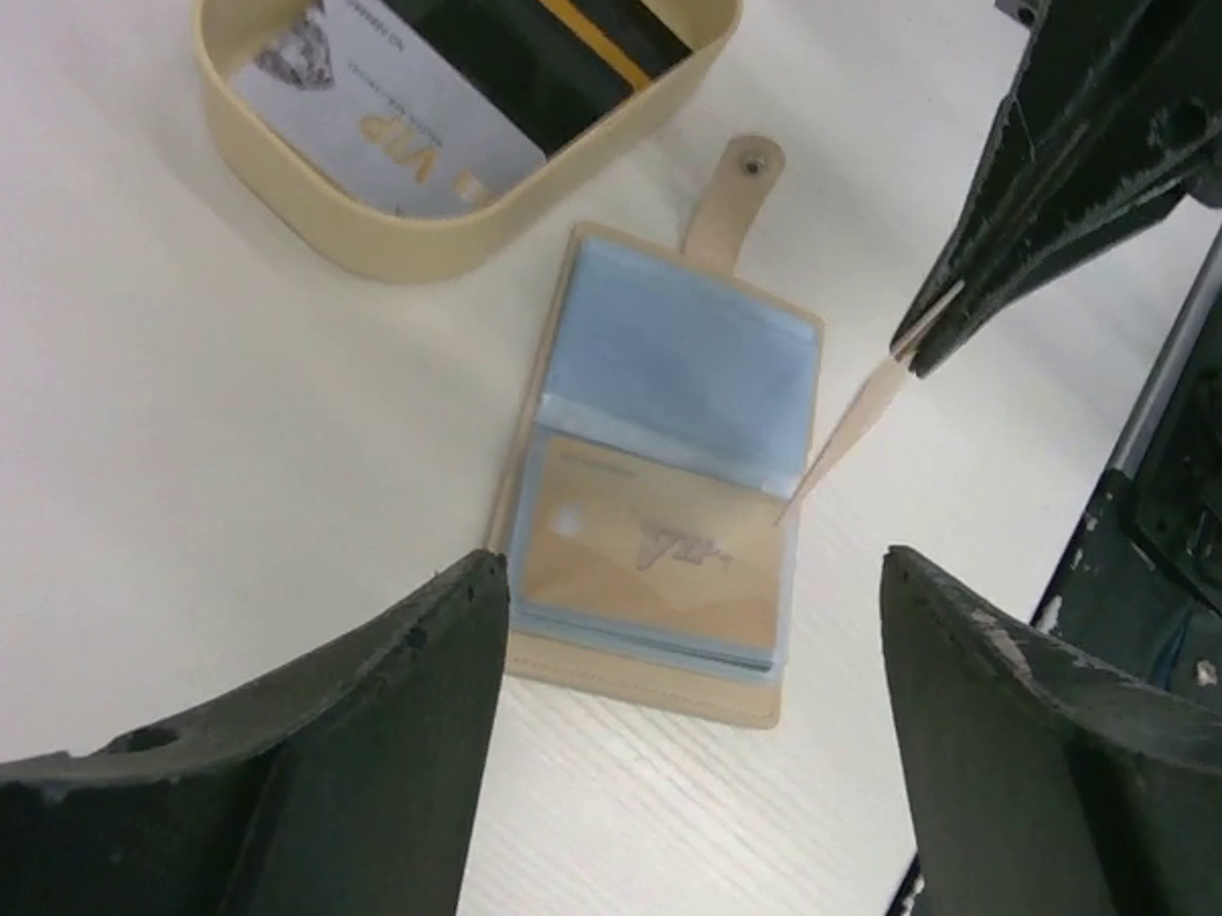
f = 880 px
Operator: The gold card less wide than 0.095 meters?
a) Yes
b) No
Robot: a) Yes
Operator: Could you estimate how far the gold card is from the camera?
a) 0.279 meters
b) 0.127 meters
Robot: a) 0.279 meters
Operator: Work out how long the gold card is.
a) 0.146 meters
b) 0.085 meters
Robot: b) 0.085 meters
